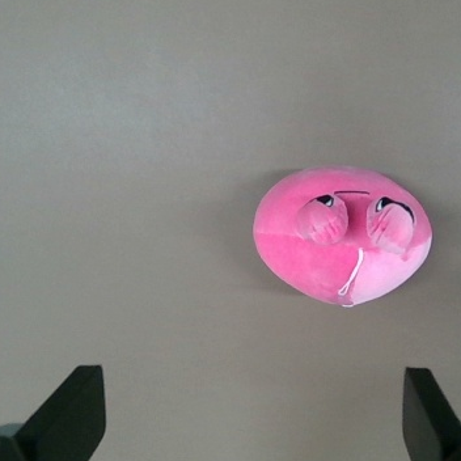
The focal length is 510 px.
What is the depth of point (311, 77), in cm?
61.4
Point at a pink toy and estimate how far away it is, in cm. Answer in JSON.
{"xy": [341, 233], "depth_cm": 45.6}
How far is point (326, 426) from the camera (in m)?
0.664
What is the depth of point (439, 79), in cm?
61.1
